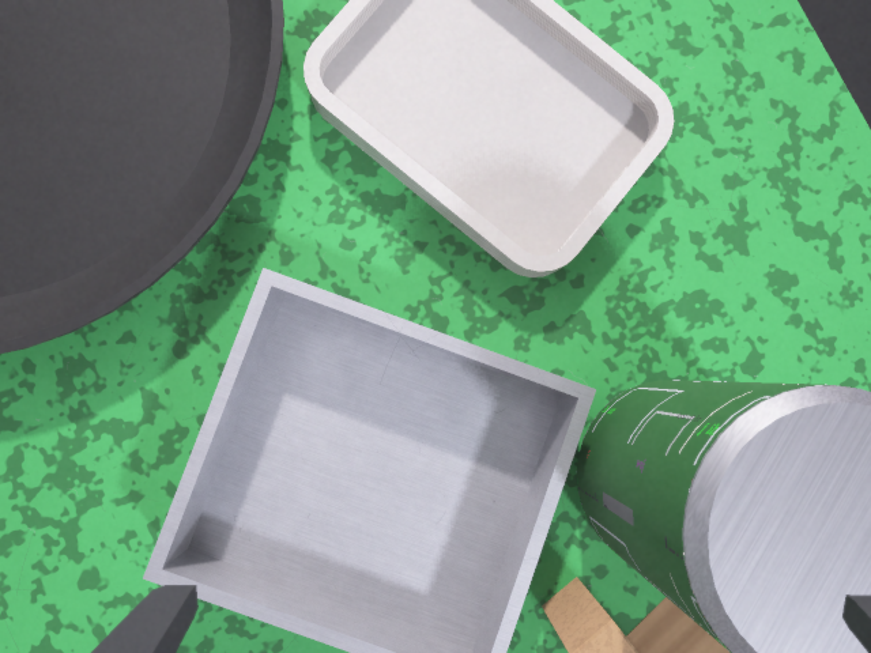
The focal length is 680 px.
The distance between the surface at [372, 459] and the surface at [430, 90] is 5.8 in.
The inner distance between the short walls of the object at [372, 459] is 4.5 in.
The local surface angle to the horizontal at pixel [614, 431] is 90 deg.
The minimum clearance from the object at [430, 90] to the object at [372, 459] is 1.4 in.
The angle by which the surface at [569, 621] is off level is 90 deg.
